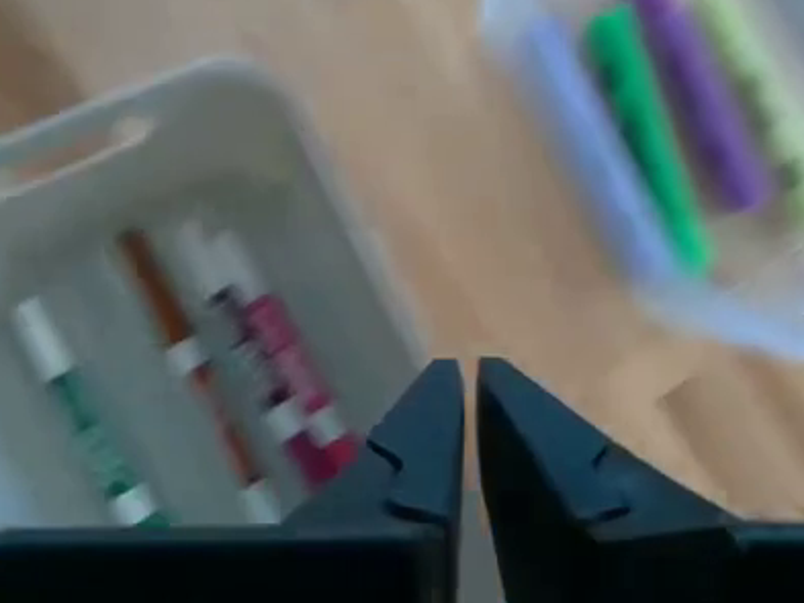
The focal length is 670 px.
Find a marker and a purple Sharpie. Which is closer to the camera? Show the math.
Marker: pixel (127, 495), depth ~ 23.8 cm
Purple Sharpie: pixel (678, 45), depth ~ 29.5 cm
Depths: 23.8 < 29.5
Closer to the camera: marker
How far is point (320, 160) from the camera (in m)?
0.270
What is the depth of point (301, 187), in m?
0.267
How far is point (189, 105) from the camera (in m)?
0.221
